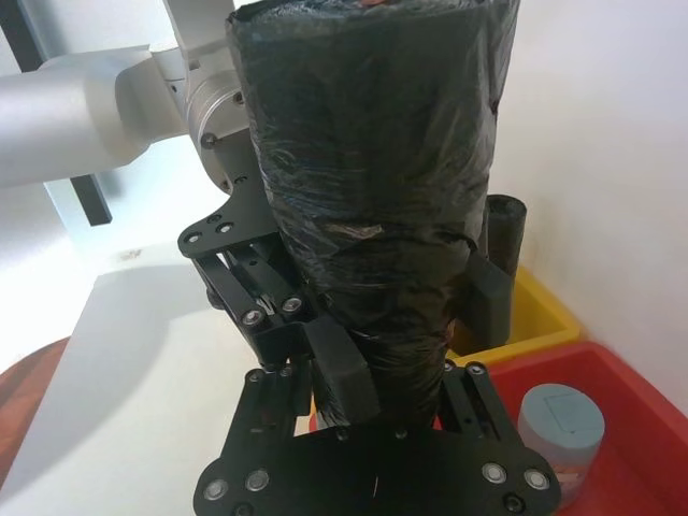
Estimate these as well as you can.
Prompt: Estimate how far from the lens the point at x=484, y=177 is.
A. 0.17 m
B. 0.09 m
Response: B

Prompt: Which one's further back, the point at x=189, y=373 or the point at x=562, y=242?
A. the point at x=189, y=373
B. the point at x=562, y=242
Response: A

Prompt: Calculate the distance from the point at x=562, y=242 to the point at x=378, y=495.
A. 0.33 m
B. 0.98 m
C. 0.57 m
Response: A

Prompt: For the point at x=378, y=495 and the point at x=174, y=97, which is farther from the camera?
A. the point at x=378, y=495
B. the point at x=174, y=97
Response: B

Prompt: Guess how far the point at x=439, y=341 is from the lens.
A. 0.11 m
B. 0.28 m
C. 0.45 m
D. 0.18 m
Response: A

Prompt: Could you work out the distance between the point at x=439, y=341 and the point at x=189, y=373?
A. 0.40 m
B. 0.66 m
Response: A

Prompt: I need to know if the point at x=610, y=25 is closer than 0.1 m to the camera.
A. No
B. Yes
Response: A

